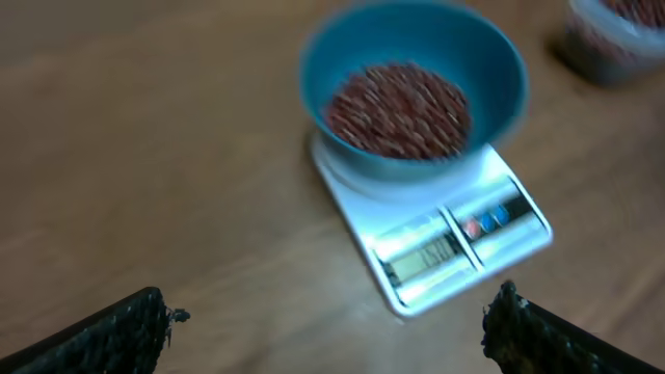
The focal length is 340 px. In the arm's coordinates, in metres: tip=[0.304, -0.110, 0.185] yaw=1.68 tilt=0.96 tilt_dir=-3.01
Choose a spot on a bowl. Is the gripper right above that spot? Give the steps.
Bowl: at (434, 34)
Where the gripper would land: (339, 350)
Gap right in the picture ≈ 0.088 m
Gap up in the picture ≈ 0.248 m
Picture right, in the arm's axes = (cos(yaw), sin(yaw)) = (cos(1.68), sin(1.68)) = (-0.109, 0.994)
Picture up, in the arm's axes = (-sin(yaw), cos(yaw)) = (-0.994, -0.109)
Move = gap right × picture right + gap up × picture up = 0.088 × (-0.109, 0.994) + 0.248 × (-0.994, -0.109) = (-0.256, 0.060) m
Goal = tip + move = (0.304, -0.110) + (-0.256, 0.060) = (0.048, -0.050) m
Length of the move = √((-0.256)² + 0.060²) = 0.263 m
Lined up (within 0.02 m)? 0.263 ≥ 0.02, so no
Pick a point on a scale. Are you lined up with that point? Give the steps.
Scale: at (444, 229)
Where the gripper would land: (339, 350)
Gap right in the picture ≈ 0.088 m
Gap up in the picture ≈ 0.090 m
Picture right, in the arm's axes = (cos(yaw), sin(yaw)) = (cos(1.68), sin(1.68)) = (-0.109, 0.994)
Picture up, in the arm's axes = (-sin(yaw), cos(yaw)) = (-0.994, -0.109)
Move = gap right × picture right + gap up × picture up = 0.088 × (-0.109, 0.994) + 0.090 × (-0.994, -0.109) = (-0.099, 0.078) m
Goal = tip + move = (0.304, -0.110) + (-0.099, 0.078) = (0.205, -0.032) m
Length of the move = √((-0.099)² + 0.078²) = 0.126 m
Lined up (within 0.02 m)? 0.126 ≥ 0.02, so no
